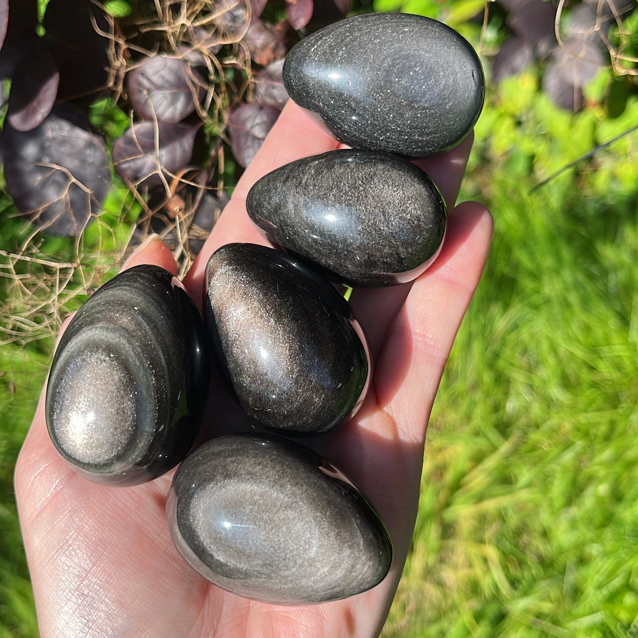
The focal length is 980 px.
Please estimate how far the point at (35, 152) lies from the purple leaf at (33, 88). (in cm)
My estimate is 1.8 cm.
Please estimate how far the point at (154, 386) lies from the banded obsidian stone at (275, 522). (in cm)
My estimate is 4.3 cm.
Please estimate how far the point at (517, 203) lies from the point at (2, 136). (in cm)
My estimate is 16.4 cm.
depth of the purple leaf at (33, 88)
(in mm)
270 mm.
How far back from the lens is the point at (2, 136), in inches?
That's 10.9 in.
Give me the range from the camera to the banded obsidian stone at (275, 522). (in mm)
The banded obsidian stone at (275, 522) sits about 225 mm away.
